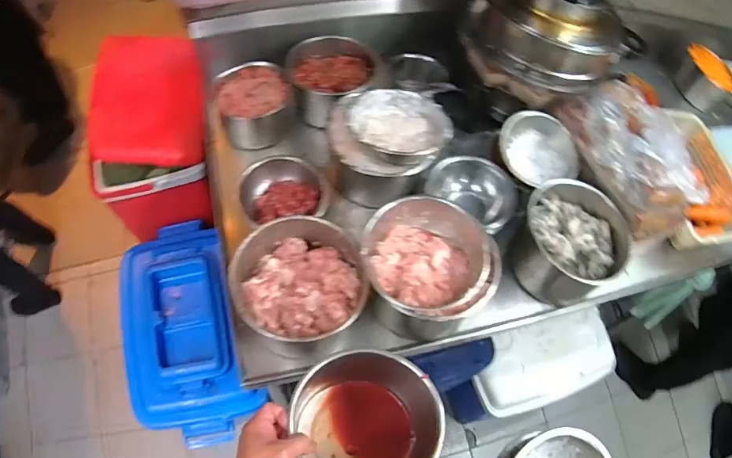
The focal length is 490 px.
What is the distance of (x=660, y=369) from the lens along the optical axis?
1.792 metres

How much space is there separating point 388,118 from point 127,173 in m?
0.649

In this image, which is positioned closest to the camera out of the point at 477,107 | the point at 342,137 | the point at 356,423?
the point at 356,423

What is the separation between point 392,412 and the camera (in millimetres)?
618

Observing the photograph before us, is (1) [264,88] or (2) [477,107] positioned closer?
(1) [264,88]

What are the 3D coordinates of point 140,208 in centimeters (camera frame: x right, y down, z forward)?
(-56.1, -6.1, 112.5)

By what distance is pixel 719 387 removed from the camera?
6.096 feet

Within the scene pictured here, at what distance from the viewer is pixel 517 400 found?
4.114 feet

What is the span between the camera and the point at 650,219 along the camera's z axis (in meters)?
0.796

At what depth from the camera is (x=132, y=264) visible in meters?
1.081

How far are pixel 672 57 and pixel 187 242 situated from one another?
4.993ft

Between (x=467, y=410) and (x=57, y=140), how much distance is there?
2.090 meters

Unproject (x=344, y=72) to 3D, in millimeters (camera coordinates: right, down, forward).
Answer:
(-41, -321, 958)

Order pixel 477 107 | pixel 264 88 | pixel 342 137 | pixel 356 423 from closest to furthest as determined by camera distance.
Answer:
pixel 356 423 < pixel 342 137 < pixel 264 88 < pixel 477 107

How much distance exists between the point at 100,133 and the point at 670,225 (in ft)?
3.945

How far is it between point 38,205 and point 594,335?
2.178m

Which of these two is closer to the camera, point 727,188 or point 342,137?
point 342,137

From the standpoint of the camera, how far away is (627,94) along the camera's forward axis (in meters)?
0.828

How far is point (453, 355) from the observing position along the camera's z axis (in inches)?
41.04

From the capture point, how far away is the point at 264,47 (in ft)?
3.498

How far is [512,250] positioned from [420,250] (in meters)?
0.250

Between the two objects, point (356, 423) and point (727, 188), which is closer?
point (356, 423)

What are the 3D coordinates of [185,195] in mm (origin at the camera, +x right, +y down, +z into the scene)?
(-425, -86, 1095)
